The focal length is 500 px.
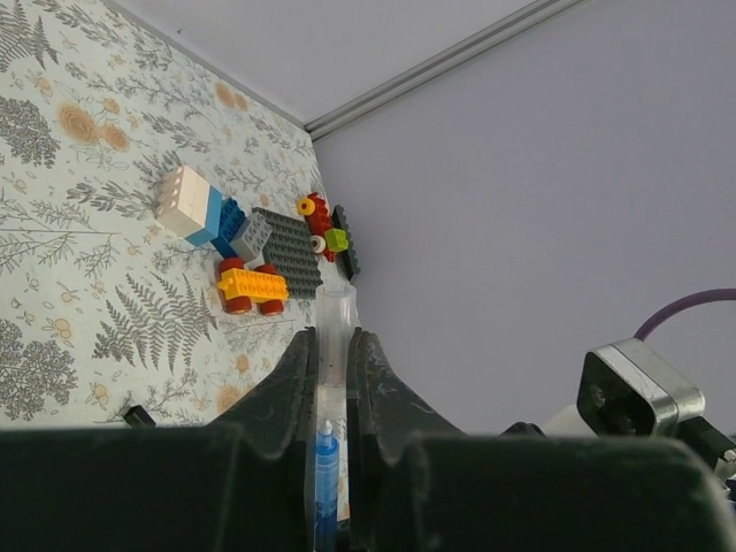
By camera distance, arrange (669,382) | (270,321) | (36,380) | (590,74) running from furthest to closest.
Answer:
(590,74) → (270,321) → (36,380) → (669,382)

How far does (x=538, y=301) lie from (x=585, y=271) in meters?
0.084

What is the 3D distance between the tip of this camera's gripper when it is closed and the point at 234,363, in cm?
41.9

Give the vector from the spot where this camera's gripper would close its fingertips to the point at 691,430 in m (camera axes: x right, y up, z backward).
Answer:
(0.131, -0.038, -0.040)

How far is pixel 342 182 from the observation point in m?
0.969

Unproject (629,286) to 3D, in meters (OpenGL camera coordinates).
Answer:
(0.393, -0.017, -0.758)

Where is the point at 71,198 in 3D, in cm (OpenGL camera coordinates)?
(-25.9, 6.8, -41.9)

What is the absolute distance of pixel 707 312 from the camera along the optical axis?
713 millimetres

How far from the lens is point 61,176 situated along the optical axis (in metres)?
0.416

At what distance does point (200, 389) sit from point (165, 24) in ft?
1.557

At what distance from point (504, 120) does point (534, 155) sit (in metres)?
0.083

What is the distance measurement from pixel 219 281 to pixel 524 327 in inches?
19.71

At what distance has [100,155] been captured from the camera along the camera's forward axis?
465 millimetres

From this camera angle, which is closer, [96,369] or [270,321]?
[96,369]

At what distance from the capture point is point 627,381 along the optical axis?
20.0 cm

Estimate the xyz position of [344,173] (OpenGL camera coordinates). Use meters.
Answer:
(-0.047, 0.201, -0.969)

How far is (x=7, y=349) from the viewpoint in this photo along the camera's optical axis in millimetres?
330

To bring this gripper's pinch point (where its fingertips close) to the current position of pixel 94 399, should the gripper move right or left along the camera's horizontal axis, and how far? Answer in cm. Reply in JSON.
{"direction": "left", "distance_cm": 20.6}

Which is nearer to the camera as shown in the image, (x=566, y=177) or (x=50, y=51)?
(x=50, y=51)

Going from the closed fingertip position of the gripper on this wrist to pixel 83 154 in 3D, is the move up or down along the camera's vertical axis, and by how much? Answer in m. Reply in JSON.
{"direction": "up", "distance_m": 0.133}

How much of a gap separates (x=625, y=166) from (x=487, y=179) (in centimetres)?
20.8

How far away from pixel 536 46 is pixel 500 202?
0.268m

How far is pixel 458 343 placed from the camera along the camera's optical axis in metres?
0.854

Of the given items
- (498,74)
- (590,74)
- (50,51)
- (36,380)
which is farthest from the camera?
(498,74)

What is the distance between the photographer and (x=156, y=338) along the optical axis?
1.483ft

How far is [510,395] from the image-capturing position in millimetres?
815

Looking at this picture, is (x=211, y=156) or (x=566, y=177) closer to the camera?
(x=211, y=156)
